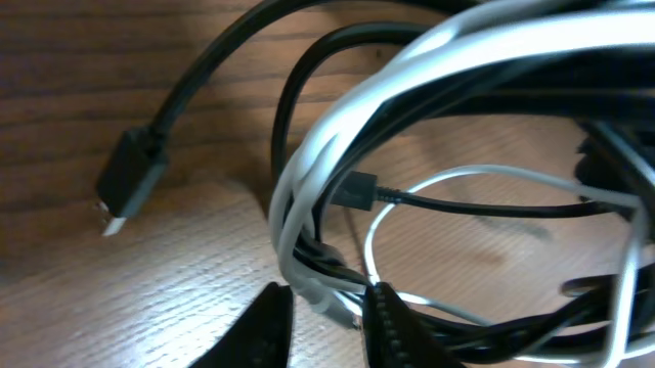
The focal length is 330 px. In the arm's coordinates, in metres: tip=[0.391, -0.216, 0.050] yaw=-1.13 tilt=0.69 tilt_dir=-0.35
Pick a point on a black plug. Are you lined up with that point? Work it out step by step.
Black plug: pixel (137, 164)
Spot straight below the gripper: (260, 262)
Offset right in the picture ≈ -0.048 m
Offset up in the picture ≈ 0.039 m
Picture right, in the arm's axes = (cos(yaw), sin(yaw)) = (cos(-1.13), sin(-1.13)) = (0.427, -0.904)
Picture up, in the arm's axes = (-sin(yaw), cos(yaw)) = (0.904, 0.427)
Move = offset right × picture right + offset up × picture up = -0.048 × (0.427, -0.904) + 0.039 × (0.904, 0.427) = (0.015, 0.060) m
Goal = tip + move = (0.391, -0.216) + (0.015, 0.060) = (0.406, -0.156) m
Distance to move = √(0.015² + 0.060²) = 0.062 m
Lined up (within 0.02 m)? 0.062 ≥ 0.02, so no
